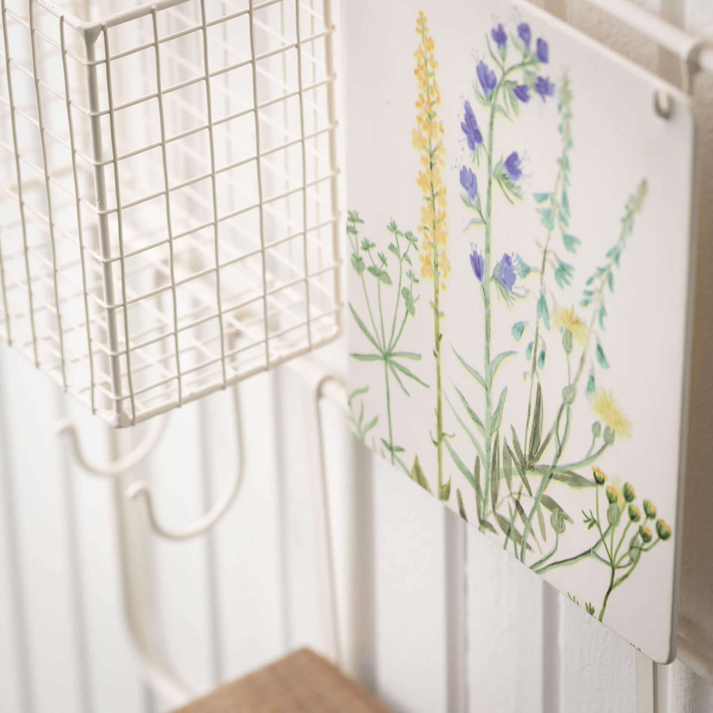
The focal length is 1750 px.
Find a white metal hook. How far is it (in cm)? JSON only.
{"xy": [218, 505], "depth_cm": 77.1}
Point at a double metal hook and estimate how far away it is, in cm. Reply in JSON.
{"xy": [145, 487], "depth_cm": 72.1}
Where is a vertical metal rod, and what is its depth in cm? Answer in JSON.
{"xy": [168, 202], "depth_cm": 60.0}
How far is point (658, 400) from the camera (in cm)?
53.8
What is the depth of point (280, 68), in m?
0.704
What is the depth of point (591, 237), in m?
0.542
